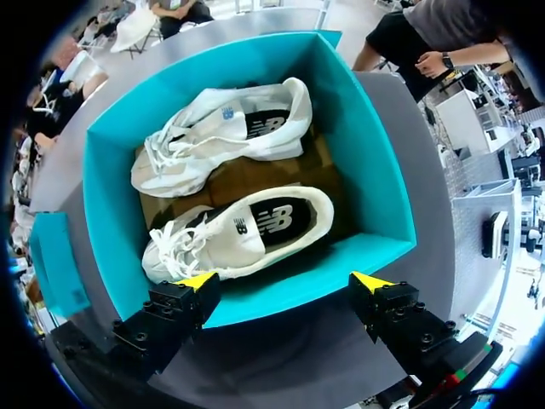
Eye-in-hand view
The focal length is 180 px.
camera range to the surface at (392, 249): 6.5 inches
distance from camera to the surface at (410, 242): 6.1 inches
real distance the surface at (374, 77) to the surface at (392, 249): 16.2 inches
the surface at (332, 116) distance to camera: 9.1 inches
